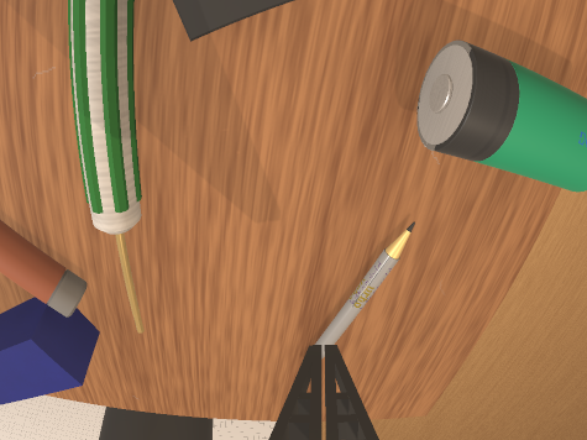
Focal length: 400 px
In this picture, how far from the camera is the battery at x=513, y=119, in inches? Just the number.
3.5
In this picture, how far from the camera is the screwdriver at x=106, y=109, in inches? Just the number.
3.8
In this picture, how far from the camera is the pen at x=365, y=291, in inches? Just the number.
6.0
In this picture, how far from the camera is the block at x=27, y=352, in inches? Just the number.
5.1
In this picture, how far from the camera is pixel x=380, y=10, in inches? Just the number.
4.1
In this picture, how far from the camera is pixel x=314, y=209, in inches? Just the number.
5.5
